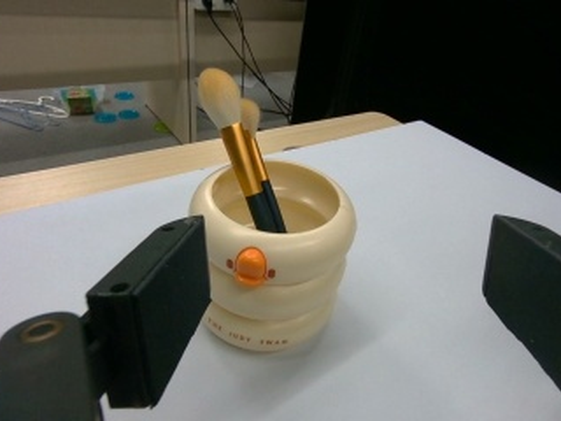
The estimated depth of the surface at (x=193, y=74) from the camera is 62 inches.
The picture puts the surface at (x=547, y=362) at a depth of 3 inches.
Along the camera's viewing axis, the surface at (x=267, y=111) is 85 inches out.
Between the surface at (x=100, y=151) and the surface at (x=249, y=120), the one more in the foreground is the surface at (x=249, y=120).
